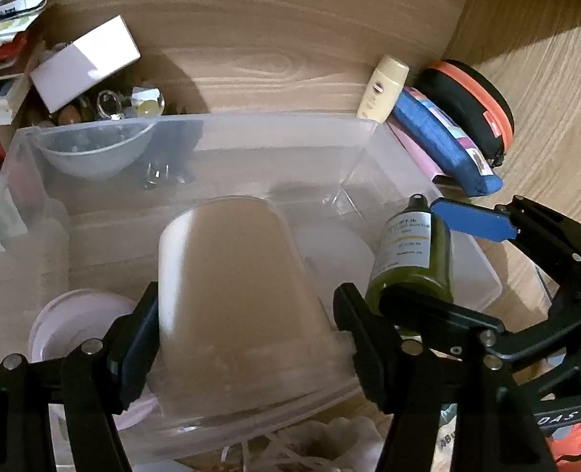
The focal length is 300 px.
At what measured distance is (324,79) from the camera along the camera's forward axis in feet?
1.050

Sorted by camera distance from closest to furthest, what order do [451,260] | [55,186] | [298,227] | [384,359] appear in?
[384,359], [451,260], [55,186], [298,227]

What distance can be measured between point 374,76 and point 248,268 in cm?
33.4

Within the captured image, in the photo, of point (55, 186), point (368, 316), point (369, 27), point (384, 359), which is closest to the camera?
point (384, 359)

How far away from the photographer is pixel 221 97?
0.277 m

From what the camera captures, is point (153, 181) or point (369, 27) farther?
point (369, 27)

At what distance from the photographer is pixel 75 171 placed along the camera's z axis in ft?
0.481

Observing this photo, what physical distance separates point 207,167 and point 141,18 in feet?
0.477

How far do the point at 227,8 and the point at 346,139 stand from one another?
0.158 metres

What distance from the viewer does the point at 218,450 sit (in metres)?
0.121

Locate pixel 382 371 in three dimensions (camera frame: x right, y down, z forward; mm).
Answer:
(26, 37, 74)

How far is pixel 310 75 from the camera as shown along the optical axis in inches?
12.06

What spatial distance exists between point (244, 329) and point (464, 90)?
1.260 feet

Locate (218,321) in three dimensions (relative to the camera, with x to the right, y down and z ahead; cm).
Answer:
(-1.9, 2.3, 7.5)

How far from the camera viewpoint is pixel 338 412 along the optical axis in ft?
0.500

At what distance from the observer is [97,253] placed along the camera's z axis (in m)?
0.163

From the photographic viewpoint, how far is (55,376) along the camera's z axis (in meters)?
0.059

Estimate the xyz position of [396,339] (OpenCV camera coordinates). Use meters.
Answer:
(0.033, 0.032, 0.084)

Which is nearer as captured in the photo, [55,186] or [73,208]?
[55,186]

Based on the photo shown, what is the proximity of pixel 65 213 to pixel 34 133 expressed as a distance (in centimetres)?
6.8

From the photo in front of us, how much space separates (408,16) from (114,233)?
0.407 m

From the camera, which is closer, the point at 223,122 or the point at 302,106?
the point at 223,122

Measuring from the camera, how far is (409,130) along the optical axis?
33.9 cm
